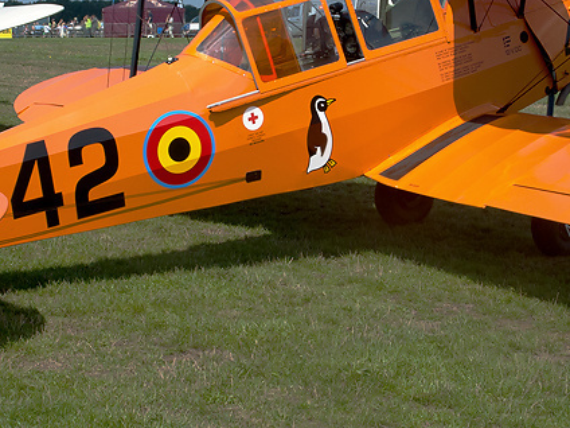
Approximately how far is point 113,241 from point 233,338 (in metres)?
2.34

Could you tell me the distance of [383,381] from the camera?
16.4 ft

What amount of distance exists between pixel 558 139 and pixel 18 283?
390cm

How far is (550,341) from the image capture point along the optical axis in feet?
18.5

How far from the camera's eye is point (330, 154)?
710cm

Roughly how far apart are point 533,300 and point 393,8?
2478 millimetres

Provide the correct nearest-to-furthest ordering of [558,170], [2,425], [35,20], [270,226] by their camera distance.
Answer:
[2,425] < [558,170] < [270,226] < [35,20]

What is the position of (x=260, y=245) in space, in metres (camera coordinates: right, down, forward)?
(-0.19, 0.24, 7.65)

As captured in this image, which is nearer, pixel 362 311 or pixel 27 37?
pixel 362 311

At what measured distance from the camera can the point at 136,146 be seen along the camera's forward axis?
6288 mm

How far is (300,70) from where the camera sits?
6888 mm

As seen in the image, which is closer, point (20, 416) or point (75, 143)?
point (20, 416)

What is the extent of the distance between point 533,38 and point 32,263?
444 centimetres

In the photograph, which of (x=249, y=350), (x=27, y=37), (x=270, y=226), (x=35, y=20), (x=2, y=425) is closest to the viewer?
(x=2, y=425)

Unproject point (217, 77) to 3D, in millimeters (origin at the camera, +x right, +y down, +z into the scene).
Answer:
(-473, -953, 6726)

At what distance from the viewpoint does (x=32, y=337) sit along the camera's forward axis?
553 cm

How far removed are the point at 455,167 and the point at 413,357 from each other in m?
2.10

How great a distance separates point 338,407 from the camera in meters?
4.72

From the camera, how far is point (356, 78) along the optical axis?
7.09m

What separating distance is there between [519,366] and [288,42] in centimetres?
290

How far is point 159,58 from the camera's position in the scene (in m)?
25.8

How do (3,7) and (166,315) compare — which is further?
(3,7)

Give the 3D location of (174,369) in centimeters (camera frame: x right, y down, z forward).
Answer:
(-57, 79, 515)
